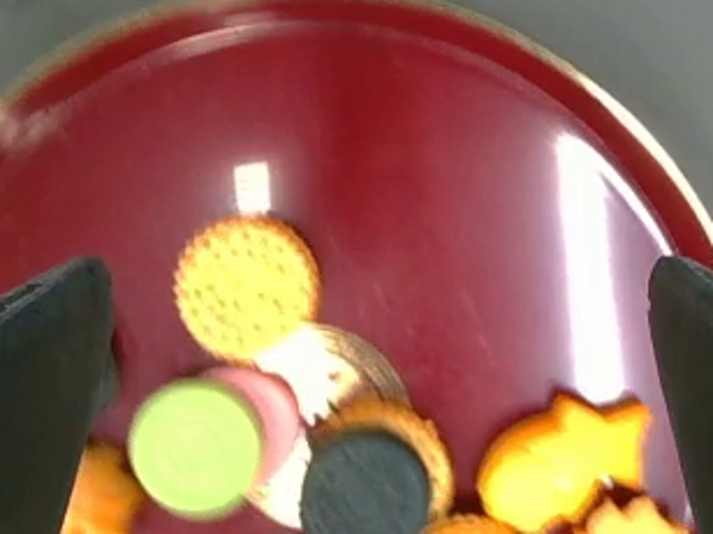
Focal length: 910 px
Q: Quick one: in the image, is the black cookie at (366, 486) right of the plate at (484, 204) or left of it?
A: Left
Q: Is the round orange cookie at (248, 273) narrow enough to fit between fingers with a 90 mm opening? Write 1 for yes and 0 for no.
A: 1
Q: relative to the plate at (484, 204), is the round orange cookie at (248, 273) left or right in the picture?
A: Left
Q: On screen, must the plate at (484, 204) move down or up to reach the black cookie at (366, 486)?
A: Down
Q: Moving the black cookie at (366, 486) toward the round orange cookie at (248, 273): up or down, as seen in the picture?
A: Up
